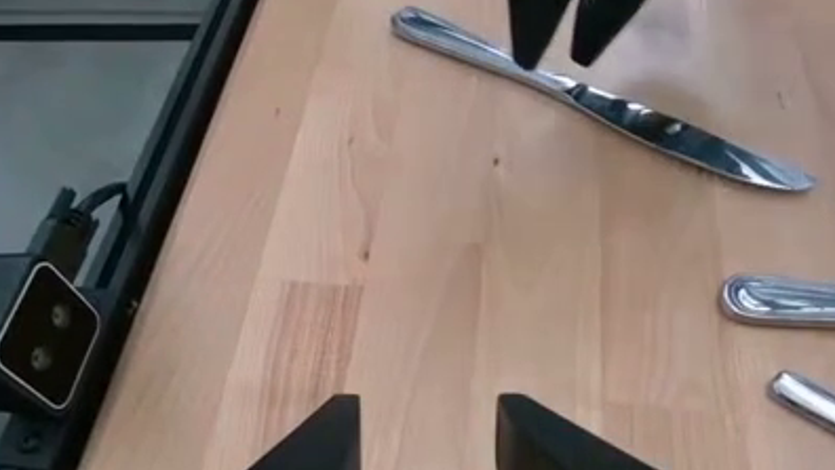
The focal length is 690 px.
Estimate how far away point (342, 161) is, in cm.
32.2
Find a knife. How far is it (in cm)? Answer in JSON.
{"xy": [656, 129], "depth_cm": 30.3}
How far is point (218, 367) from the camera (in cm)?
27.2
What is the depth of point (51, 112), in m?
1.614
